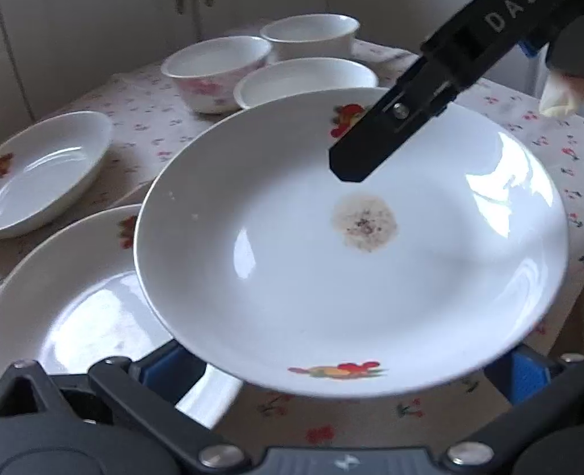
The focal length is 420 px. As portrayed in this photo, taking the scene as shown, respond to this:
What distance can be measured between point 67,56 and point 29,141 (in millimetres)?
344

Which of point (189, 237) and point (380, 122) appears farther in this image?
point (189, 237)

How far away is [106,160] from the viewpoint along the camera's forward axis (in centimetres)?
38.6

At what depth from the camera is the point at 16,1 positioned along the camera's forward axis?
51.5 centimetres

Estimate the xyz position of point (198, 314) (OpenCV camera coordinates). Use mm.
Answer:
(-34, 27, 148)

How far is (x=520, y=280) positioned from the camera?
138 mm

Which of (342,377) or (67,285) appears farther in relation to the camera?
(67,285)

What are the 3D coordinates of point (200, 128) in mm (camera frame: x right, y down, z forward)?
(-91, -104, 398)

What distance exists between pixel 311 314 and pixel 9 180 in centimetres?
39.3

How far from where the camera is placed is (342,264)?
176 millimetres

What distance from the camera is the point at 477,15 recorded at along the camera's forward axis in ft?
0.334

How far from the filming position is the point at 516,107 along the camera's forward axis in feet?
1.199

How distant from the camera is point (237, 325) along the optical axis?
15.4cm

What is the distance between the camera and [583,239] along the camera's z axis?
0.237 m

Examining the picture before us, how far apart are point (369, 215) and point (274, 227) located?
44 millimetres

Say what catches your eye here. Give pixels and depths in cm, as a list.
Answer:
- white plate (351,242): 18.4 cm

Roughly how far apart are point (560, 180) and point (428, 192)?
0.558 feet

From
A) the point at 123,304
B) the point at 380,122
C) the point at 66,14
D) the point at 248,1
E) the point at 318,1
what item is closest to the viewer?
the point at 380,122
